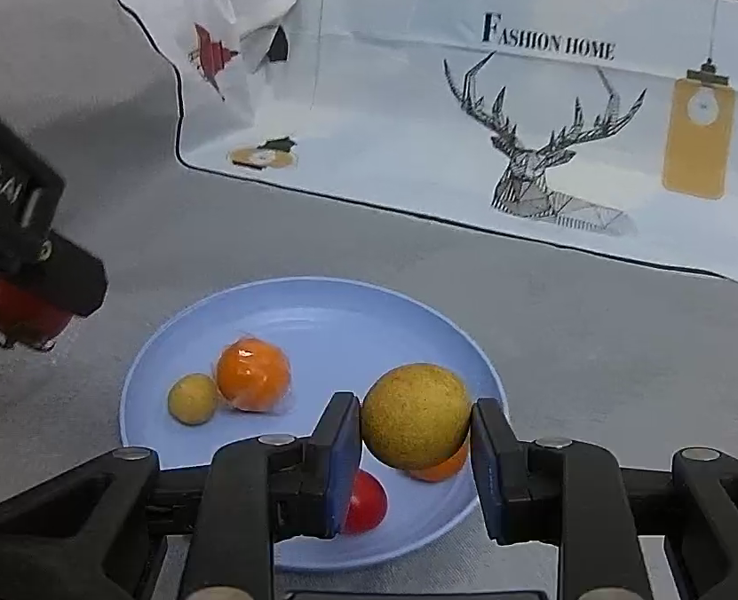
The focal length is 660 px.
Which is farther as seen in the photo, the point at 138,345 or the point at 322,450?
the point at 138,345

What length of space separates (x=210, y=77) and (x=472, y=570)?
0.475 m

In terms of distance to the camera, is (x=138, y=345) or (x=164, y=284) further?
(x=164, y=284)

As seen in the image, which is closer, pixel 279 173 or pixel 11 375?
pixel 11 375

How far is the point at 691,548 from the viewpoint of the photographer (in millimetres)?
77

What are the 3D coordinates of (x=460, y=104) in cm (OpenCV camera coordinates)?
(8.7, -18.8, 61.6)

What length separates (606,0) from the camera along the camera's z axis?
0.535 metres

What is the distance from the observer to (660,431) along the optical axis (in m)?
0.348

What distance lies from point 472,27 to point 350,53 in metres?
0.125

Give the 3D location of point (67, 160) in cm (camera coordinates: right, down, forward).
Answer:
(-21.1, -9.4, 42.3)

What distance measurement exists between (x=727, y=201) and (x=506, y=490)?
0.549 meters

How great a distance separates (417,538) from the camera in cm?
28.5

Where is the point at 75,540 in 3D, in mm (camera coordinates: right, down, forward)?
(-34, 28, 69)

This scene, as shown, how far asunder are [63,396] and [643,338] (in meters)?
0.359

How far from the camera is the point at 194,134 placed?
0.571 m

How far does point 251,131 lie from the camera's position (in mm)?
632

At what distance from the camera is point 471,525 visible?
30.1 cm

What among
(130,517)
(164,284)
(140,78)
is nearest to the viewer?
(130,517)

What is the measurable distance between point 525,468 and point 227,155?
53.0 centimetres

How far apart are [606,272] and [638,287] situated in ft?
0.090

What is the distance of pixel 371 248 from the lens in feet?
1.573

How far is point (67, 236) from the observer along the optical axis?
443mm

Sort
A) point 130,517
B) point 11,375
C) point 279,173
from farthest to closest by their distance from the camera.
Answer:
point 279,173 > point 11,375 > point 130,517
